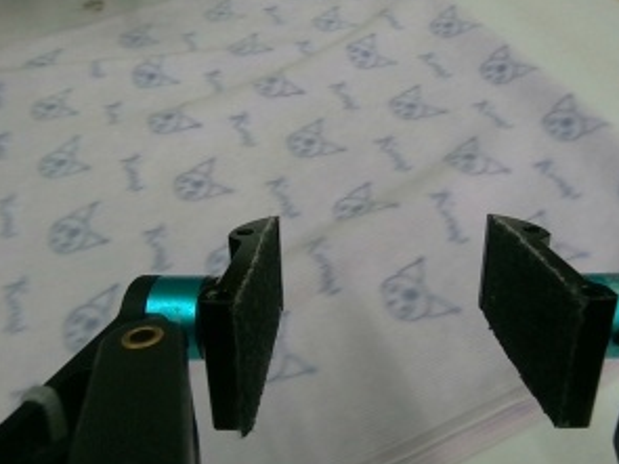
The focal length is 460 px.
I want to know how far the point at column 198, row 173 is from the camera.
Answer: 23.8 cm
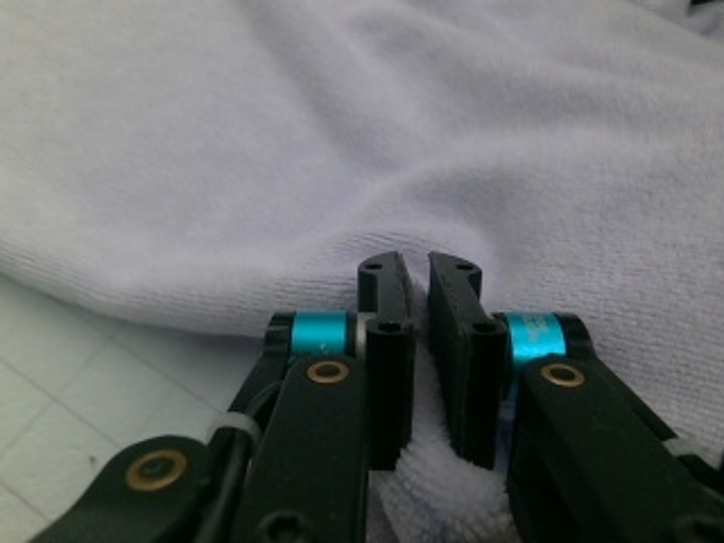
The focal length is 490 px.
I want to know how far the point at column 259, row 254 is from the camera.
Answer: 13.3 cm
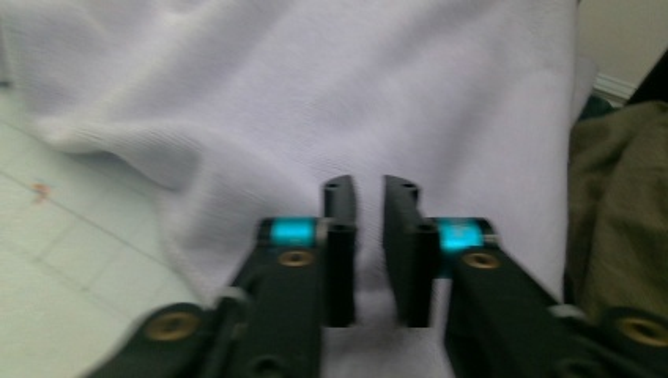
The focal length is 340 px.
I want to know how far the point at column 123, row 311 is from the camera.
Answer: 11.9 cm
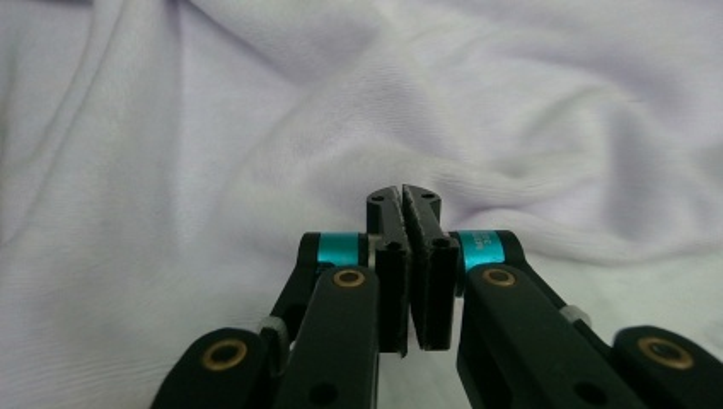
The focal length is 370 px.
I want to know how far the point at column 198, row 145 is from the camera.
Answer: 15.8 cm
